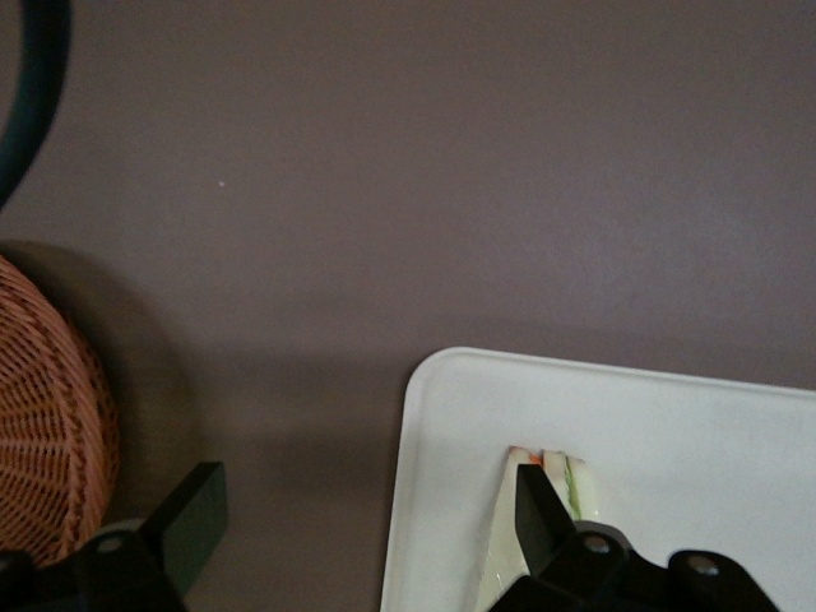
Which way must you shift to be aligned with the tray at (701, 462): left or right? Should be right.
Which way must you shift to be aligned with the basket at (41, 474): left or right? Should be left.
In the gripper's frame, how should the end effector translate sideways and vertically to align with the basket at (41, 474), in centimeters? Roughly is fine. The gripper should go 23 cm left and 8 cm down.
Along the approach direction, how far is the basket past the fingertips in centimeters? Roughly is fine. Around 15 cm to go.
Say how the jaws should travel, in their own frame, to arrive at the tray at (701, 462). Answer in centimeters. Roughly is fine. In the gripper's own frame, the offset from the fingertips to the tray at (701, 462) is 19 cm right, 6 cm down and 12 cm forward.
